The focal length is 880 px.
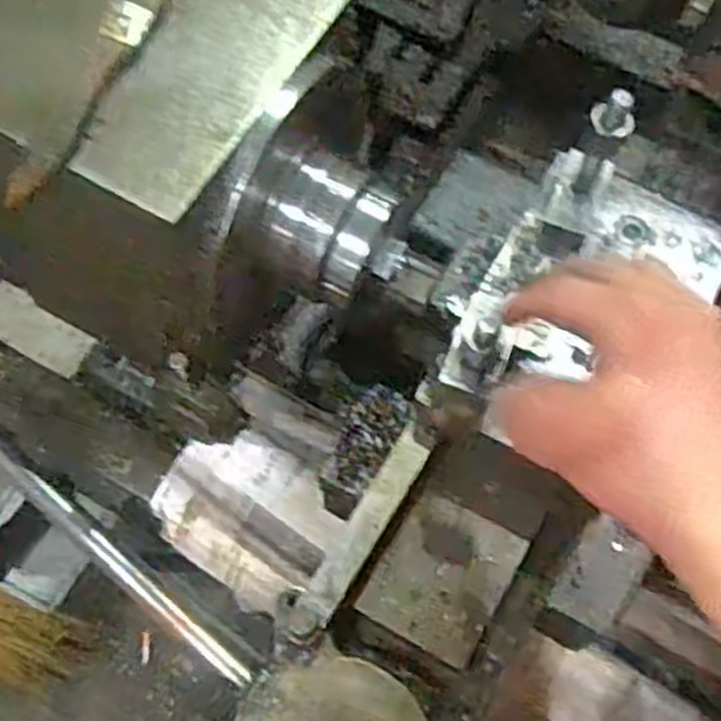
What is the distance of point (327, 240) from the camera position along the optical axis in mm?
437

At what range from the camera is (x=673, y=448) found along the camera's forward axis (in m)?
0.299

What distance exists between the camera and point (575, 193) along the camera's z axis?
0.492 meters

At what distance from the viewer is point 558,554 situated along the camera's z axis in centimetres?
46.9

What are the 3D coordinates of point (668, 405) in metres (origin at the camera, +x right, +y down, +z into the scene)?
(0.104, 0.017, 0.299)

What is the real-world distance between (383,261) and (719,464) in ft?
0.677

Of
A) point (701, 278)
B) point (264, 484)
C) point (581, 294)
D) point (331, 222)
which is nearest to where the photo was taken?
point (581, 294)

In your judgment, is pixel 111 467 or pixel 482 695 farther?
pixel 111 467

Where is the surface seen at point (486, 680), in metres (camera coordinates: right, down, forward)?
(0.066, 0.169, 0.443)

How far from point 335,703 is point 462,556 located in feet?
0.339

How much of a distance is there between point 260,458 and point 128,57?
295 millimetres

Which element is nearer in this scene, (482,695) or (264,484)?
(482,695)

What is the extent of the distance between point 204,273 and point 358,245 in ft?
0.252

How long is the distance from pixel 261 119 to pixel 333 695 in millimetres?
269

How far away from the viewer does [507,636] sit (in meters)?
0.454

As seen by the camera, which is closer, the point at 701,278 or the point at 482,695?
the point at 482,695

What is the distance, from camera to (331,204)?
0.438 m

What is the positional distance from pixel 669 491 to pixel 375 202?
211mm

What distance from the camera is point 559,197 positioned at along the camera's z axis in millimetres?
494

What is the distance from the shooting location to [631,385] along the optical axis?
0.301 meters

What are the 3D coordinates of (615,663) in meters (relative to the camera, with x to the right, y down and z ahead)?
(0.167, 0.200, 0.556)

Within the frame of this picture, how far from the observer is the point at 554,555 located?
0.468 m

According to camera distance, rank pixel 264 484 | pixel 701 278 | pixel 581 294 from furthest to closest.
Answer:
1. pixel 264 484
2. pixel 701 278
3. pixel 581 294
